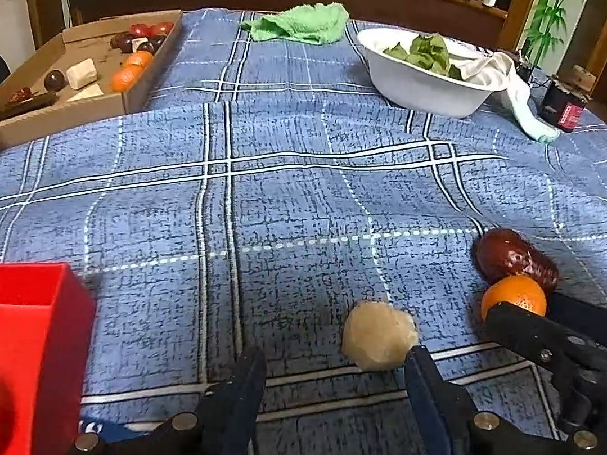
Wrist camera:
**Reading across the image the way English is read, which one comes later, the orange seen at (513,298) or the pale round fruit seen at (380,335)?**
the orange

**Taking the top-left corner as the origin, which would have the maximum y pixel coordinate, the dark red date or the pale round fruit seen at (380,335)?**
the pale round fruit

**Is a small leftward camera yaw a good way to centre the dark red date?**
no

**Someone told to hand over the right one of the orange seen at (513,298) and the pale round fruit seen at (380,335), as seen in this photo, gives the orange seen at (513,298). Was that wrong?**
no

